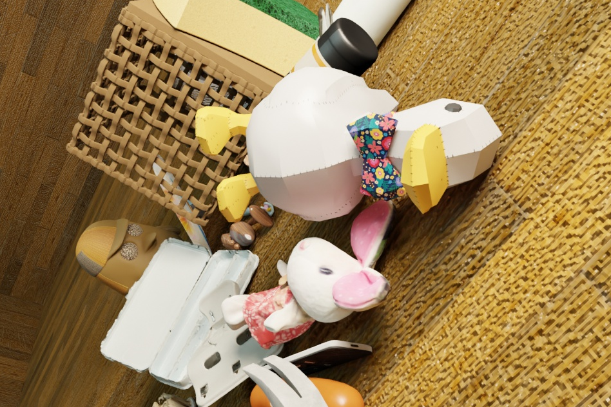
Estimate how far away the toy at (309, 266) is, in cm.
56.1
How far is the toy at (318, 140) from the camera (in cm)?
54.0
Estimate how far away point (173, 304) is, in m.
0.79
